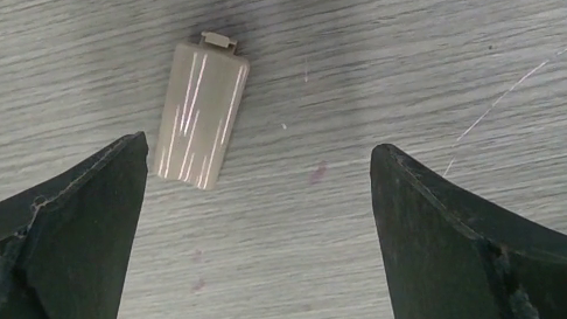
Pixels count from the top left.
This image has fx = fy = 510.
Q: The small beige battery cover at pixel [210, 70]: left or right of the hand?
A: left
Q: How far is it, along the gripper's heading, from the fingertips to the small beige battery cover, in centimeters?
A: 2.3
